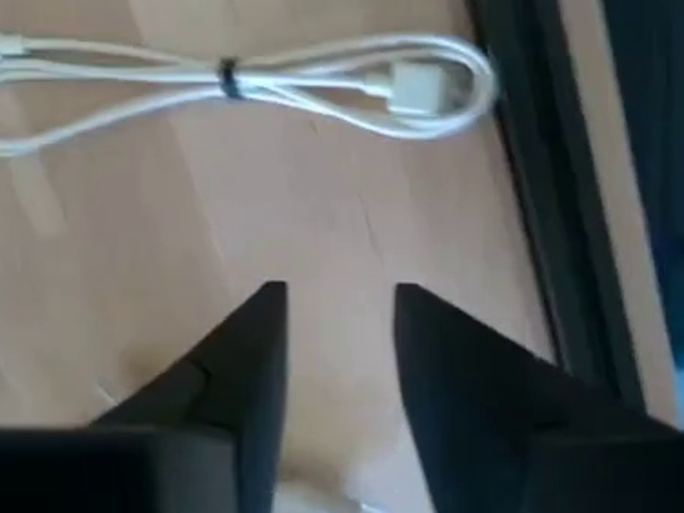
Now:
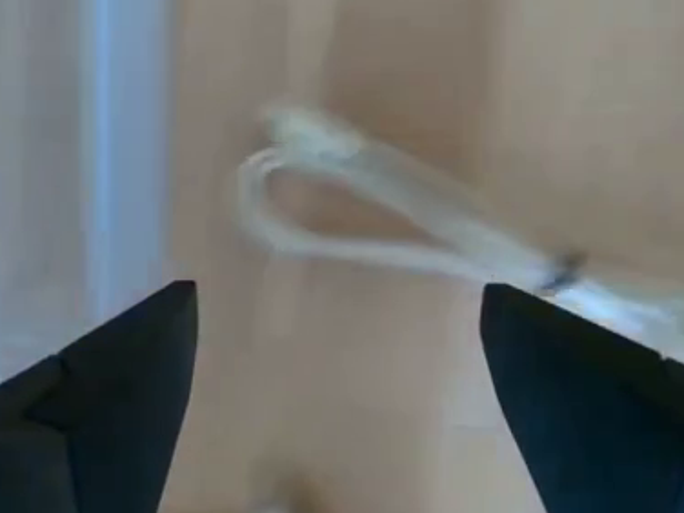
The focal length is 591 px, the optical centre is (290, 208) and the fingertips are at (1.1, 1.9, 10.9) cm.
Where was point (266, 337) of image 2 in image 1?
[41, 241]
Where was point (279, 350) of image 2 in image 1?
[56, 248]
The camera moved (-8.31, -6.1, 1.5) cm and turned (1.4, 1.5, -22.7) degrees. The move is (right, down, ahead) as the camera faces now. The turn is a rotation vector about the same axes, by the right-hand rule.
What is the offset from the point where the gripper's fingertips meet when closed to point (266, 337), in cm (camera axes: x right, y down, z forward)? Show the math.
In image 1: (41, 241)
Lens distortion: small
Corrected for the turn = (41, 241) rotated by (-1.4, -1.5, 22.7) degrees = (27, 153)
Shift in x = 27 - 266 = -239 px
Pixels from centre = 27 - 290 = -263 px
Depth = (focal length * move right - pixels from centre * move ahead) / shift = (591 * (-8.31) - (-263) * 1.5) / (-239) = (-4911.21 - (-394.5)) / (-239) = -4516.71 / (-239) = 18.9 cm
Right of the camera = (x - centre x) * depth / focal length = (266 - 290) * 18.9 / 591 = -0.8 cm
Down from the camera = (y - centre y) * depth / focal length = (337 - 208) * 18.9 / 591 = 4.1 cm
From the fingertips = (right, down, depth) - fingertips = (-0.8, 4.1, 18.9) - (1.1, 1.9, 10.9) = (-1.9, 2.2, 8.0) cm
If I closed now, would that point be between the fingertips? no
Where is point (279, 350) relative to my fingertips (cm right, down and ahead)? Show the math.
In image 1: (56, 248)
Lens distortion: small
Corrected for the turn = (56, 248) rotated by (-1.4, -1.5, 22.7) degrees = (38, 165)
Shift in x = 38 - 279 = -241 px
Pixels from centre = 38 - 290 = -252 px
Depth = (focal length * move right - pixels from centre * move ahead) / shift = (591 * (-8.31) - (-252) * 1.5) / (-241) = (-4911.21 - (-378)) / (-241) = -4533.21 / (-241) = 18.8 cm
Right of the camera = (x - centre x) * depth / focal length = (279 - 290) * 18.8 / 591 = -0.3 cm
Down from the camera = (y - centre y) * depth / focal length = (350 - 208) * 18.8 / 591 = 4.5 cm
From the fingertips = (right, down, depth) - fingertips = (-0.3, 4.5, 18.8) - (1.1, 1.9, 10.9) = (-1.4, 2.6, 7.9) cm
If I closed now, would that point be between the fingertips? no
